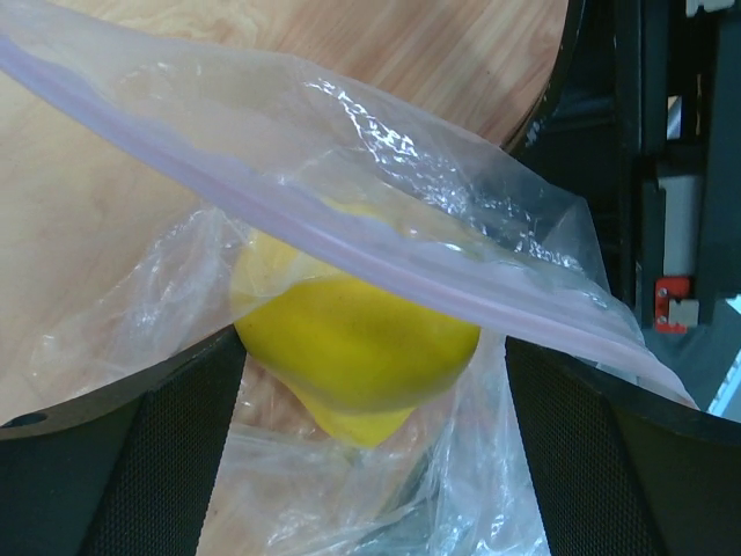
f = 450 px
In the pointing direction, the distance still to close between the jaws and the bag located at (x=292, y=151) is 6.6 centimetres.
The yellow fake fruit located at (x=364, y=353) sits 2.3 centimetres from the gripper's fingertips.
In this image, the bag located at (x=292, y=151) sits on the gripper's left.
